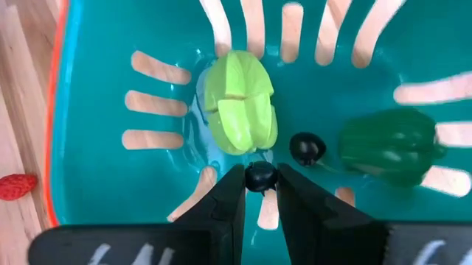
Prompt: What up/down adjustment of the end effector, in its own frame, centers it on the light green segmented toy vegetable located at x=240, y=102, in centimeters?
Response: The up/down offset of the light green segmented toy vegetable located at x=240, y=102 from the tool axis, in gripper coordinates, is 2.2 centimeters up.

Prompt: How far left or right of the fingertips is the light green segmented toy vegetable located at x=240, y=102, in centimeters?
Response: 1.1 centimeters left to line up with the light green segmented toy vegetable located at x=240, y=102.

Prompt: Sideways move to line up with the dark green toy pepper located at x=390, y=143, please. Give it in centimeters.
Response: 7.3 centimeters right, approximately.

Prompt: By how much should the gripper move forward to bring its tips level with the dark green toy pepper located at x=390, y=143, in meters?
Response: Looks like 0.027 meters.

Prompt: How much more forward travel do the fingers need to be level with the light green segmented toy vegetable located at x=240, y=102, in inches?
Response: Roughly 1.8 inches ahead of the tips.

